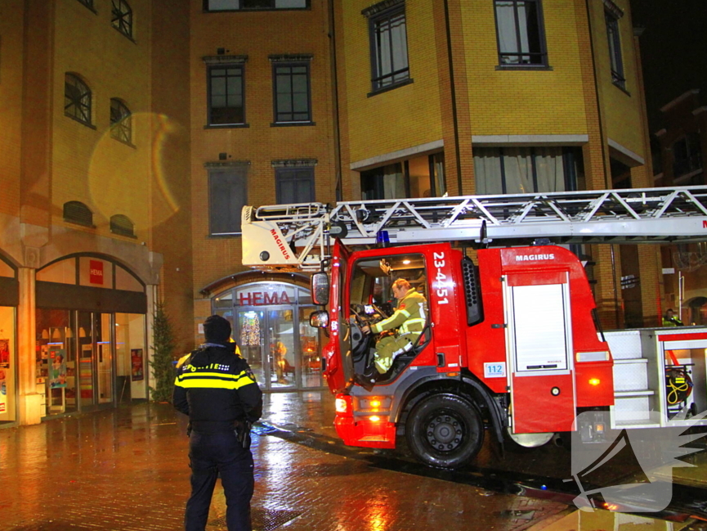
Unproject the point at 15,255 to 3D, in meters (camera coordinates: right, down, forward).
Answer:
(-6.64, -0.19, 12.68)

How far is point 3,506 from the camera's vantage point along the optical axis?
672 centimetres

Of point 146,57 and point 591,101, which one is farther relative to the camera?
point 146,57

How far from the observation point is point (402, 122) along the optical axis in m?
14.4

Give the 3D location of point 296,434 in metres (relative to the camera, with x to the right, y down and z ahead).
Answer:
(-0.96, 2.83, 10.94)

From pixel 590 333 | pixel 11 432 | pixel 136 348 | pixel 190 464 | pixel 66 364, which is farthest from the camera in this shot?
pixel 136 348

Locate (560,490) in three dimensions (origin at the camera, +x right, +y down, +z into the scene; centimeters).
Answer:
(209, 227, 665)

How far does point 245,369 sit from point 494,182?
421 inches

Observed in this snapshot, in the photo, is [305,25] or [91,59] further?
[305,25]

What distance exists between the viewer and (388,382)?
763 centimetres

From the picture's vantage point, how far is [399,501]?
20.9ft

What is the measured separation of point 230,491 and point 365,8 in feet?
42.9

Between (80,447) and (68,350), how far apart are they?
15.2 ft

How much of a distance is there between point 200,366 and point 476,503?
10.0ft

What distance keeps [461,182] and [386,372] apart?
651cm

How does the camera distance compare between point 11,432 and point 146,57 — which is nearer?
point 11,432

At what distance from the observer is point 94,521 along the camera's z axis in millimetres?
6064

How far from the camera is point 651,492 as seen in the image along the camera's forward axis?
252 inches

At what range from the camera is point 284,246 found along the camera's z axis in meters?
9.67

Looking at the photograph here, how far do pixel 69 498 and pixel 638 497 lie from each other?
581cm

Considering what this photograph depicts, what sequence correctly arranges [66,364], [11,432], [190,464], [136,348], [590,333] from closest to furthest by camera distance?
[190,464] → [590,333] → [11,432] → [66,364] → [136,348]

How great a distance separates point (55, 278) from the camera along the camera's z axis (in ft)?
46.0

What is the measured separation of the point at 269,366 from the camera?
18.7 meters
